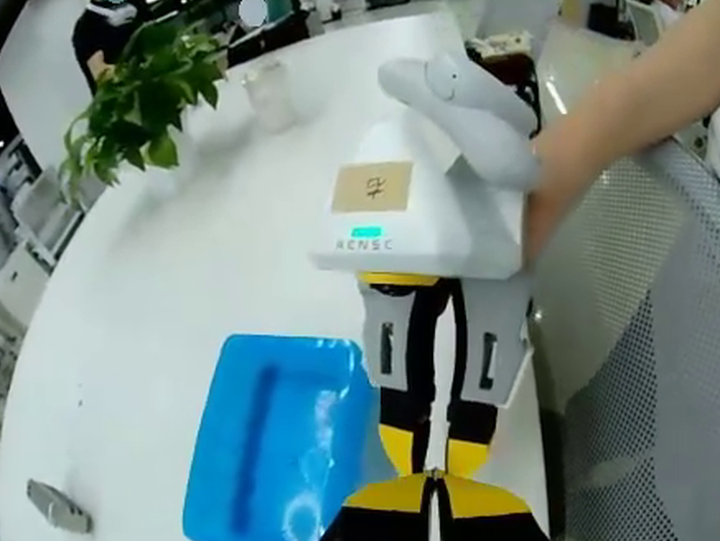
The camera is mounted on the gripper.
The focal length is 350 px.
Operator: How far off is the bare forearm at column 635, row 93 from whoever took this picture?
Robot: 136mm.
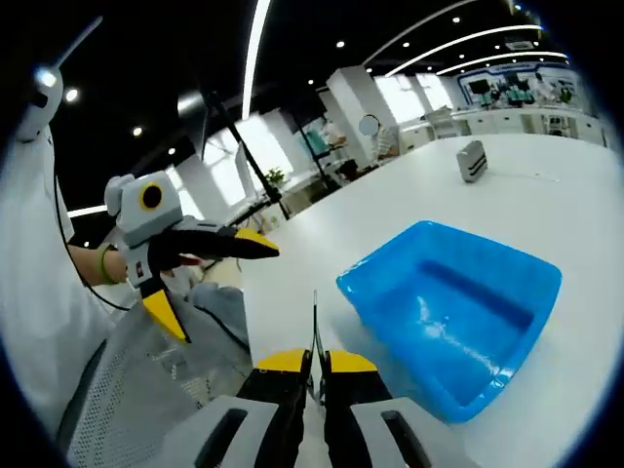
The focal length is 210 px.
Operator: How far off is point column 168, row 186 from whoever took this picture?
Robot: 169mm.
